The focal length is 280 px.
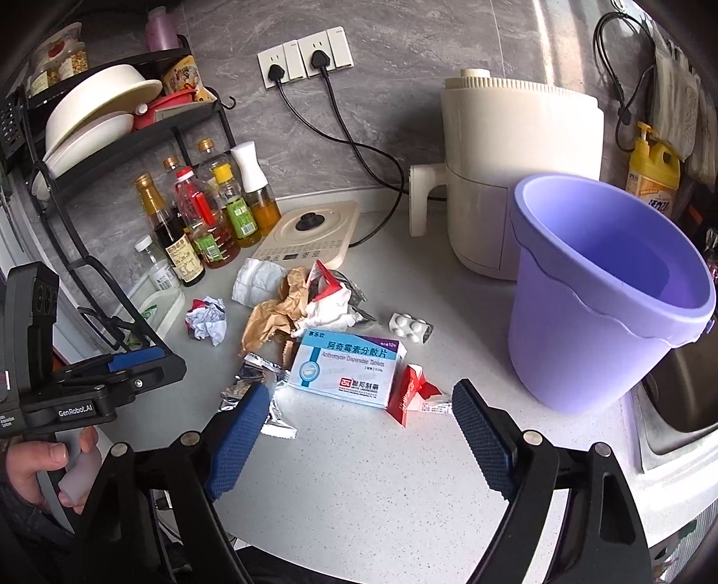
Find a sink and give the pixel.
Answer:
(673, 404)

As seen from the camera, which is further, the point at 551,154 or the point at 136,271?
the point at 136,271

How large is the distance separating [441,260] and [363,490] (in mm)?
312

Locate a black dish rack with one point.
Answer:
[112,152]

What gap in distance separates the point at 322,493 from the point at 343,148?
1.748 ft

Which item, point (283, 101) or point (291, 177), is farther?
point (291, 177)

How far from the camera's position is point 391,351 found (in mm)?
255

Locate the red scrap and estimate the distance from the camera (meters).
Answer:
[409, 391], 0.227 meters

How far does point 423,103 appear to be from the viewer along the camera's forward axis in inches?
14.45

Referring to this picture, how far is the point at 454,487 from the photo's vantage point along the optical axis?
18.0cm

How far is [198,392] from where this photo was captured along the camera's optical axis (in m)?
0.294

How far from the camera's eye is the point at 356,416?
247 millimetres

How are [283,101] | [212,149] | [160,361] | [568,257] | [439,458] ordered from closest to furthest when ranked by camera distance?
1. [568,257]
2. [160,361]
3. [439,458]
4. [283,101]
5. [212,149]

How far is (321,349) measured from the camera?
0.902 feet

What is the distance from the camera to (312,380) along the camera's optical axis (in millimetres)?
258

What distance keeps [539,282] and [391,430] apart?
172 mm

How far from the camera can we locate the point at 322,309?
30.6 centimetres

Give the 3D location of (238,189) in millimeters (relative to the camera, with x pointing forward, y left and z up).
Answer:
(467, 235, 232)

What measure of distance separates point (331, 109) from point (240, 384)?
468mm

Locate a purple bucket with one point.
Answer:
(606,292)

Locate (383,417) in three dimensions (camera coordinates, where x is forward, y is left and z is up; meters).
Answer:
(0.240, -0.022, -0.101)

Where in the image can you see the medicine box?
(346, 369)
